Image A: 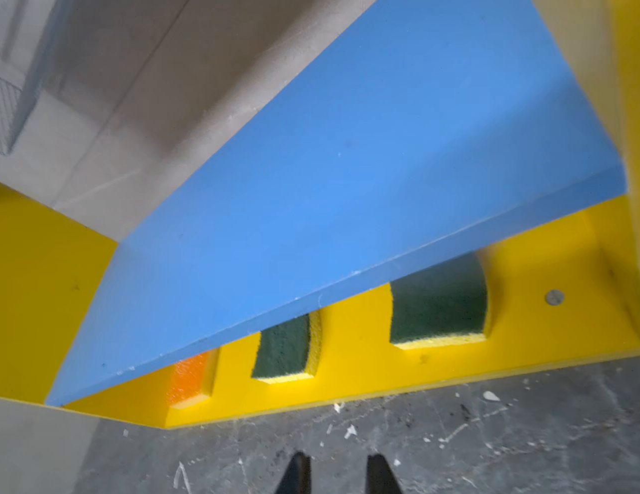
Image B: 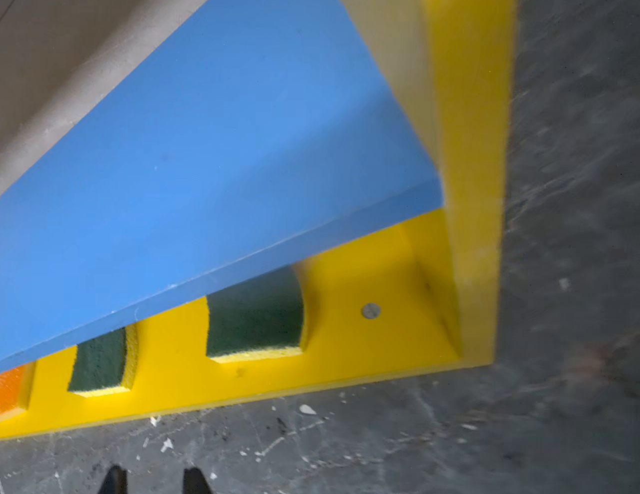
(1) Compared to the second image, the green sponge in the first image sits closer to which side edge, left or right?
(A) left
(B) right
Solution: (B)
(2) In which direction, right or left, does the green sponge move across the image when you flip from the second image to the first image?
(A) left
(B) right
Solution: (B)
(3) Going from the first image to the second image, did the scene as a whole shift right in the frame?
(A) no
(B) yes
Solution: (A)
